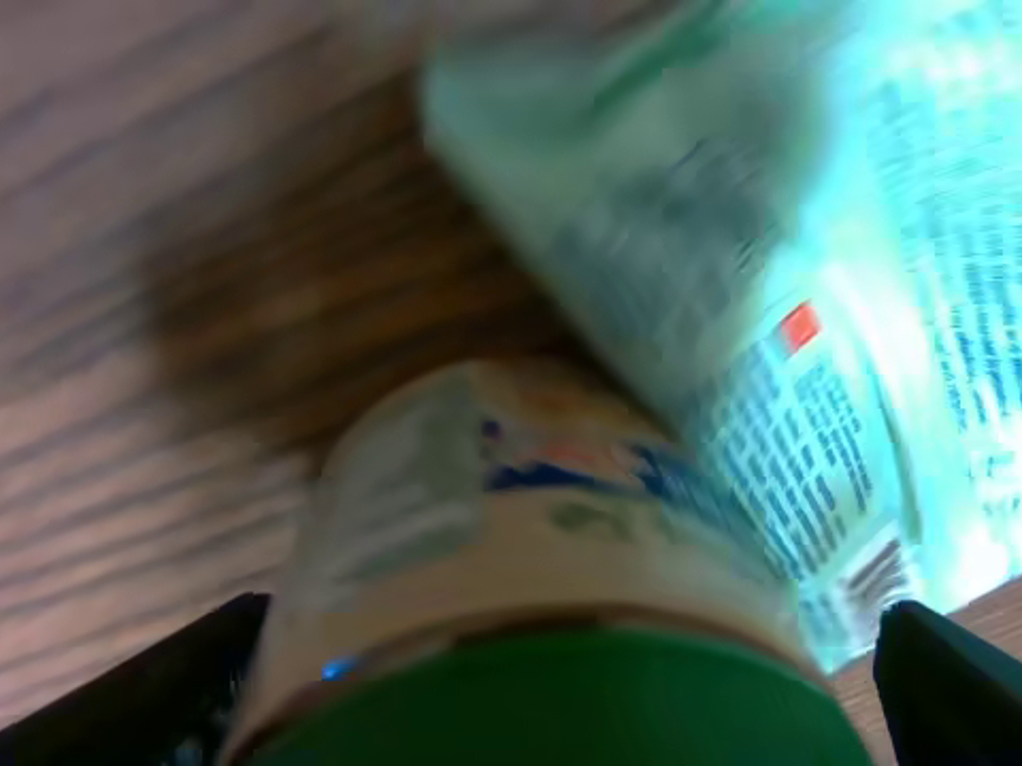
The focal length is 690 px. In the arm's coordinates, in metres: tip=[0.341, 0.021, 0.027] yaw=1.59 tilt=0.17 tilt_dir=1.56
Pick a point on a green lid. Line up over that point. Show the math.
Green lid: at (573, 694)
Where the gripper would land: (556, 498)
Gap right in the picture: about -0.006 m, after correcting for the viewing angle (in raw pixels, the point is right of the landing spot)
Gap up in the picture: about 0.027 m, after correcting for the viewing angle (in raw pixels, the point is below the landing spot)
Picture right, in the arm's axes = (cos(yaw), sin(yaw)) = (cos(1.59), sin(1.59)) = (-0.019, 1.000)
Picture up, in the arm's axes = (-sin(yaw), cos(yaw)) = (-1.000, -0.019)
Move = gap right * picture right + gap up * picture up = -0.006 * (-0.019, 1.000) + 0.027 * (-1.000, -0.019) = (-0.027, -0.007) m
Goal = tip + move = (0.341, 0.021) + (-0.027, -0.007) = (0.314, 0.014) m
Length of the move = sqrt((-0.027)^2 + (-0.007)^2) = 0.028 m
Lined up before moving (within 0.02 m)? 0.028 >= 0.02, so no
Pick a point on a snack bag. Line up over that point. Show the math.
Snack bag: at (818, 192)
Where the gripper would land: (556, 498)
Gap right in the picture: about 0.037 m
Gap up in the picture: about 0.054 m
Picture right, in the arm's axes = (cos(yaw), sin(yaw)) = (cos(1.59), sin(1.59)) = (-0.019, 1.000)
Picture up, in the arm's axes = (-sin(yaw), cos(yaw)) = (-1.000, -0.019)
Move = gap right * picture right + gap up * picture up = 0.037 * (-0.019, 1.000) + 0.054 * (-1.000, -0.019) = (-0.055, 0.036) m
Goal = tip + move = (0.341, 0.021) + (-0.055, 0.036) = (0.286, 0.057) m
Length of the move = sqrt((-0.055)^2 + 0.036^2) = 0.066 m
Lined up before moving (within 0.02 m)? 0.066 >= 0.02, so no
